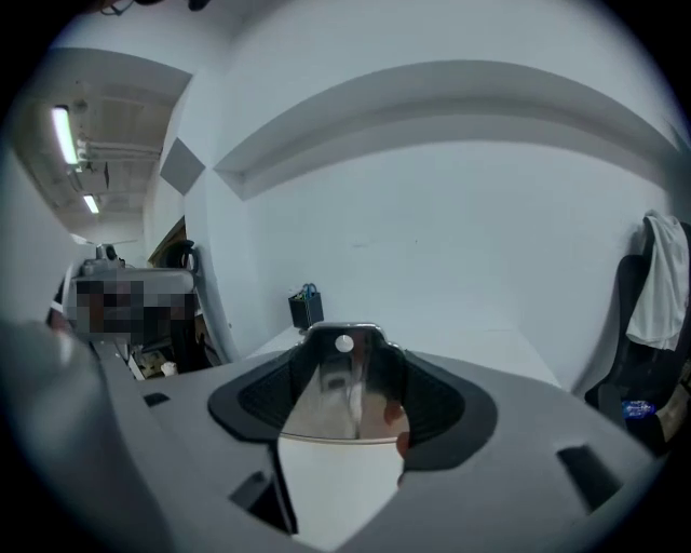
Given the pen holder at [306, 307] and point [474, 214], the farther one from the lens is the pen holder at [306, 307].
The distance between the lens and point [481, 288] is 391 mm.
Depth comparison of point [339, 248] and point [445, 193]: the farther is point [339, 248].
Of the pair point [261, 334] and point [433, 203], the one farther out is point [261, 334].
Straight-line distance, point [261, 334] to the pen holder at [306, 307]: 455 mm.
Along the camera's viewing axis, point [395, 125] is 387 mm out.
